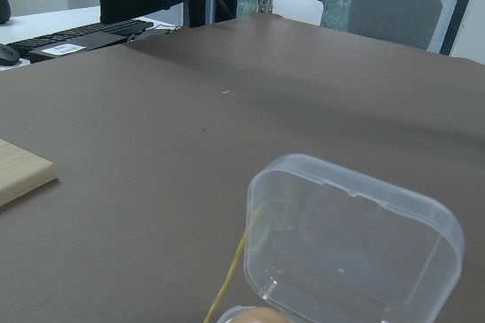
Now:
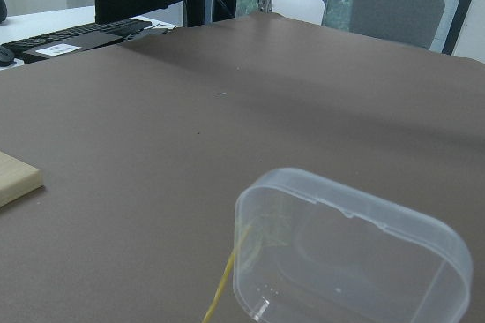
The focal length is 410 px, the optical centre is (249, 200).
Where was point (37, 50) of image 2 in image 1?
[42, 50]
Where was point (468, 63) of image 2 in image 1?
[466, 63]
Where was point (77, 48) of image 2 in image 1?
[81, 47]
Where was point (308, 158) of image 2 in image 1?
[309, 154]
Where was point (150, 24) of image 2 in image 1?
[152, 24]
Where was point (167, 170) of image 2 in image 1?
[174, 165]
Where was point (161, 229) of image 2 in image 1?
[171, 220]
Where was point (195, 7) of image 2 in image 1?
[196, 8]
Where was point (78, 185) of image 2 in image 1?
[89, 179]
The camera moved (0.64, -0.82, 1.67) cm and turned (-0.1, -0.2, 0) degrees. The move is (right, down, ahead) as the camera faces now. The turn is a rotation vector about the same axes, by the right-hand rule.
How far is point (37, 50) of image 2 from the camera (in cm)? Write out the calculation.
In image 1: (42, 50)
Lens distortion: small
Corrected for the turn = (42, 50) rotated by (0.1, 0.2, 0) degrees = (44, 49)
Disparity in x = 44 - 37 = 7 px, too small to triangulate
Estimated depth: about 81.9 cm
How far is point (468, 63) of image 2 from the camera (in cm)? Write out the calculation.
In image 1: (466, 63)
Lens distortion: small
Corrected for the turn = (466, 63) rotated by (0.1, 0.2, 0) degrees = (468, 62)
Disparity in y = 62 - 63 = -1 px, too small to triangulate
Estimated depth: about 96.2 cm
